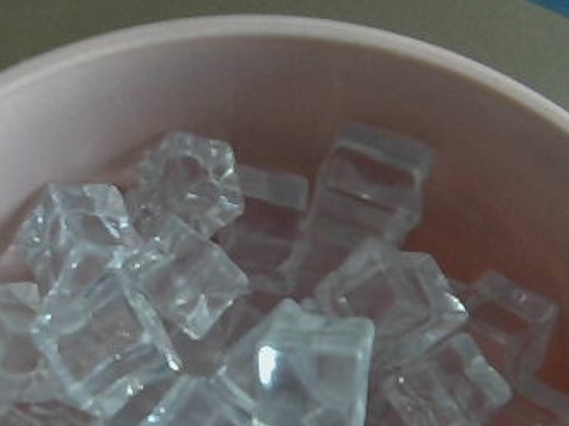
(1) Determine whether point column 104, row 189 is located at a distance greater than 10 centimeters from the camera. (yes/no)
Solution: yes
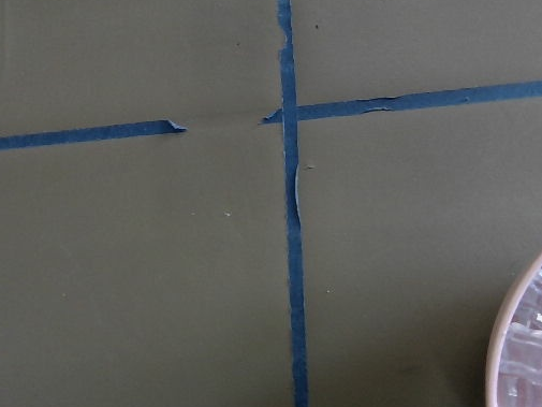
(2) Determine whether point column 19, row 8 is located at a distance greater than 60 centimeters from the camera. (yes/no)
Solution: no
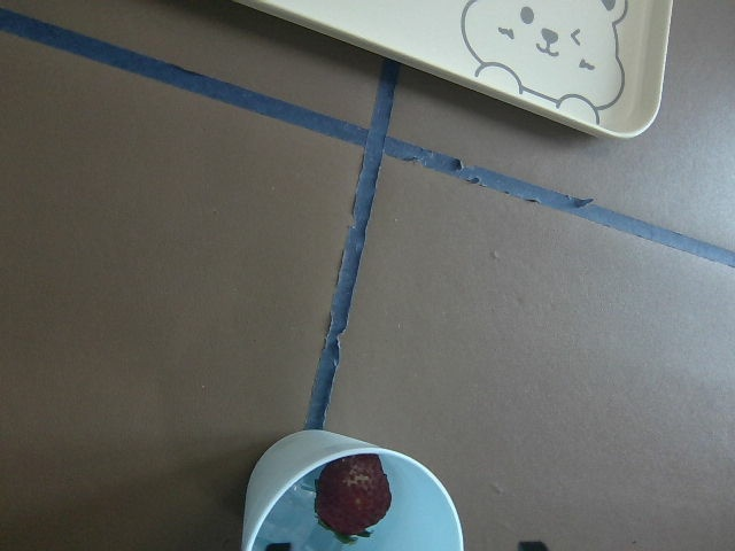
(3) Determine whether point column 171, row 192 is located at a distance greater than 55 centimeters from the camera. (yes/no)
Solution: no
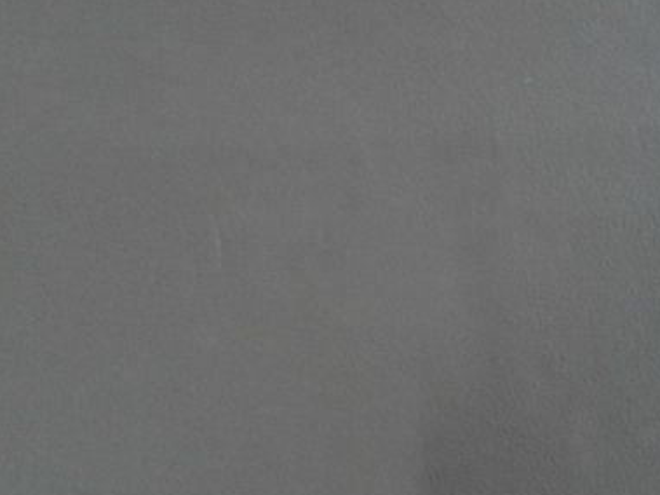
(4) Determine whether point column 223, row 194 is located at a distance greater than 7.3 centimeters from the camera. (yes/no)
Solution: yes
